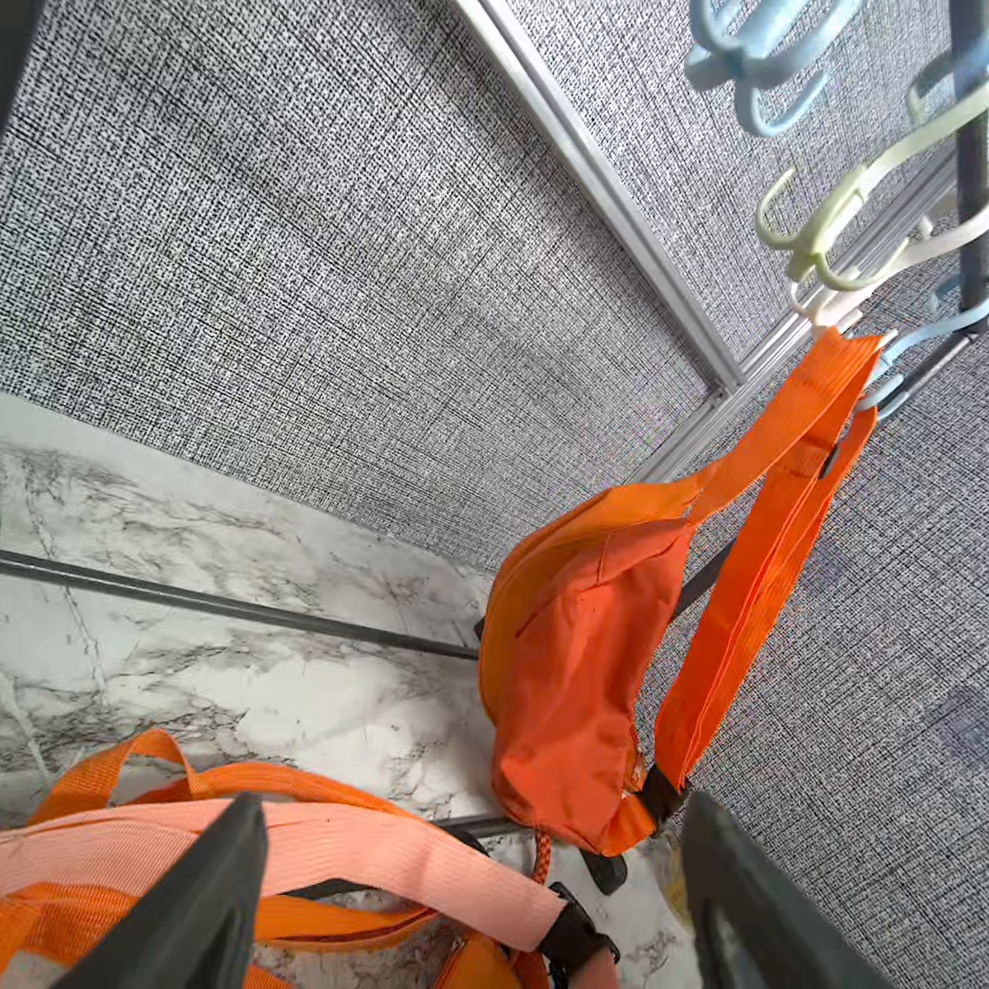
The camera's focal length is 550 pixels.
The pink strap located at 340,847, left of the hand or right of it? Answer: left
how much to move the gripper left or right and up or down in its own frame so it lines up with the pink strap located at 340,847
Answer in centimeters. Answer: left by 7.0, then down by 21.7
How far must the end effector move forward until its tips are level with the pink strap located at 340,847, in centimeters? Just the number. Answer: 13.6
